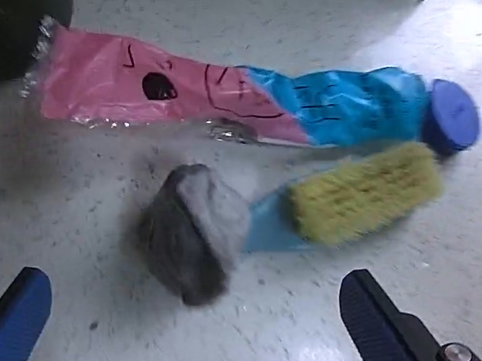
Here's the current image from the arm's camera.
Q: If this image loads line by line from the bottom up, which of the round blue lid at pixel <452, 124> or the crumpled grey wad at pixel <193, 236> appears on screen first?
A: the crumpled grey wad
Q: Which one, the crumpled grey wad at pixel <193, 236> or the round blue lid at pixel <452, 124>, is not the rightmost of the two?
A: the crumpled grey wad
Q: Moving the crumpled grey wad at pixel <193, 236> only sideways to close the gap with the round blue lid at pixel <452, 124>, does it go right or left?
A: right
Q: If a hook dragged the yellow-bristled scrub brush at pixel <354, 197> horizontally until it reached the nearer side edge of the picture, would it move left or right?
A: right
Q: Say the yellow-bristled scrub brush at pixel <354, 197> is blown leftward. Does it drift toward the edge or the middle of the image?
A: the middle
